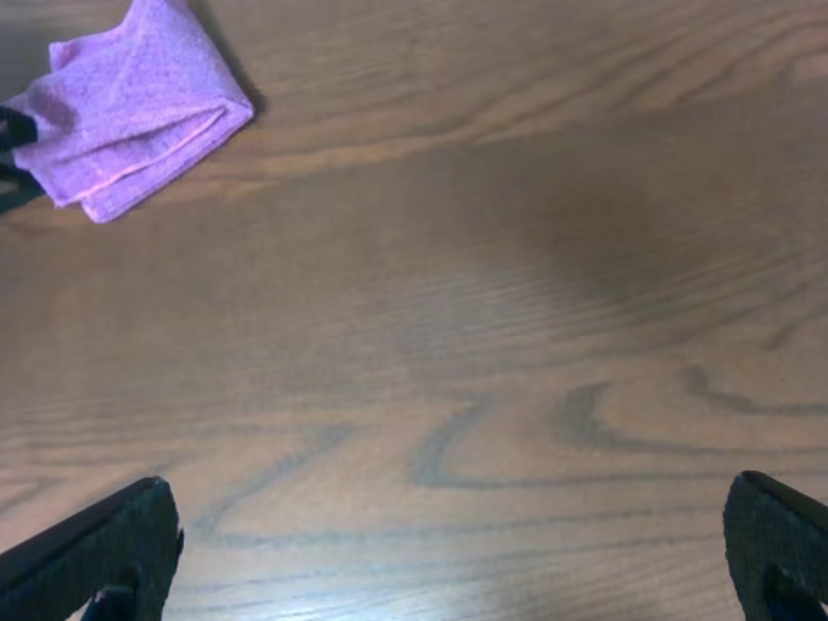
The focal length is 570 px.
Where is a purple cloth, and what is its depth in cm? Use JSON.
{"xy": [137, 105], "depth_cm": 38.9}
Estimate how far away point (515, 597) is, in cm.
31.4
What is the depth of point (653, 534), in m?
0.316
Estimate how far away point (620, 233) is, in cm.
36.7
